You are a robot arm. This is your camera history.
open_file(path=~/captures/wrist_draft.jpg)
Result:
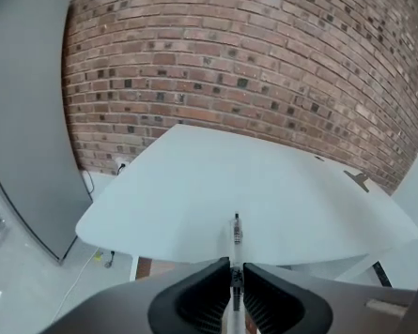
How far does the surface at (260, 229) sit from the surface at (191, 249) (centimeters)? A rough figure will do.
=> 12 cm
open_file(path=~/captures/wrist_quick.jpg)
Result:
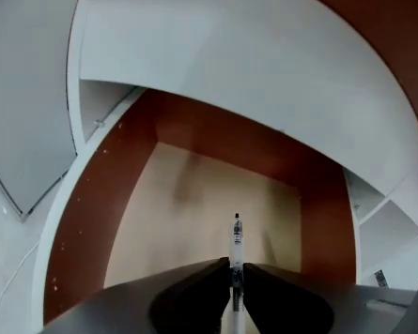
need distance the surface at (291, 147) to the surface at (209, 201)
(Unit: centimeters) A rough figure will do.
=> 14 cm
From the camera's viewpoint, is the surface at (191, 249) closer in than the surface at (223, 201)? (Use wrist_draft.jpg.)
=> yes
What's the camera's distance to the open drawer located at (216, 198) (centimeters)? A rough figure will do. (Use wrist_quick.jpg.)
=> 20 cm
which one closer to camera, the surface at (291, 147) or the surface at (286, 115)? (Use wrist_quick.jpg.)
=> the surface at (286, 115)
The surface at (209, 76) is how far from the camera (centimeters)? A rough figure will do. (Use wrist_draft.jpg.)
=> 60 cm
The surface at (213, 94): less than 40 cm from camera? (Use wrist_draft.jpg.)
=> no
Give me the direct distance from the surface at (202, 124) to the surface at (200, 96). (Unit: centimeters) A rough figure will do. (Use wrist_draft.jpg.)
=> 13 cm
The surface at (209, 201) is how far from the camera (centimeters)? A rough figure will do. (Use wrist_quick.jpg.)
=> 20 cm
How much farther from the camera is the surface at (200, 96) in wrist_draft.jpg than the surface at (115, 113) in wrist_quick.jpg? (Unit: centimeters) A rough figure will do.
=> 52 cm
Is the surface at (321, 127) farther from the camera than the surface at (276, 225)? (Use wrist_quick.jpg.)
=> no
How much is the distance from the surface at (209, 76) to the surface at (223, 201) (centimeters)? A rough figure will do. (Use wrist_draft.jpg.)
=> 58 cm
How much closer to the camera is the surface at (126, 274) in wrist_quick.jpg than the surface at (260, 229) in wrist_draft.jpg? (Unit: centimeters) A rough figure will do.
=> 7 cm
